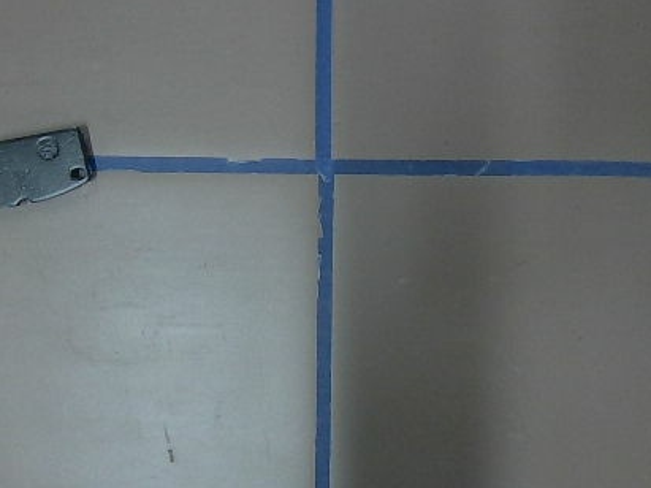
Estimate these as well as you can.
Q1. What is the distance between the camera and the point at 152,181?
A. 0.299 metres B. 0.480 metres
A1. B.

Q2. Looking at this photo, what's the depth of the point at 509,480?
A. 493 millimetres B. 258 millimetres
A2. A.

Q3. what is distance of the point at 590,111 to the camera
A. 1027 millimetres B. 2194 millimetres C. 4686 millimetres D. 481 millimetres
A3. D.

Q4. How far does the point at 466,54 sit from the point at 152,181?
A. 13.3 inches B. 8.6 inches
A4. B.

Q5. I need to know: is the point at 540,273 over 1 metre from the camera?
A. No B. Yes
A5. A.

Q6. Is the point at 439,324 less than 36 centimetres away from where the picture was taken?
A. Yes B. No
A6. B.

